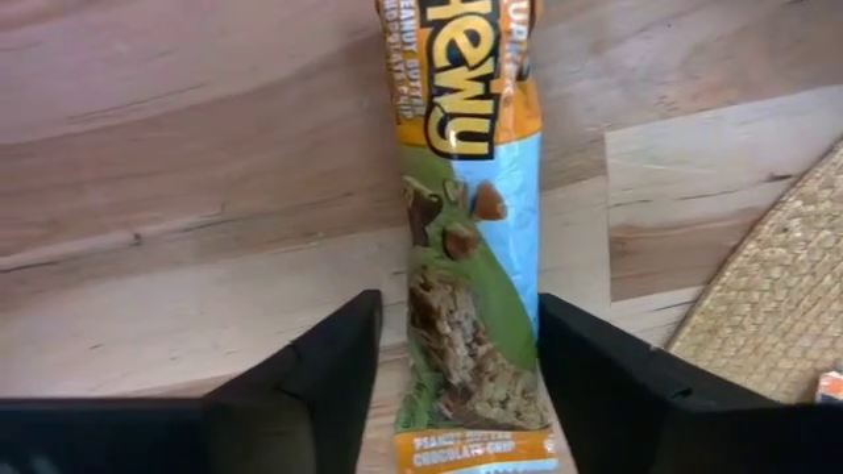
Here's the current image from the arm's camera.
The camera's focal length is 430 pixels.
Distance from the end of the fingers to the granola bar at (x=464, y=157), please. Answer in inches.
2.0 in
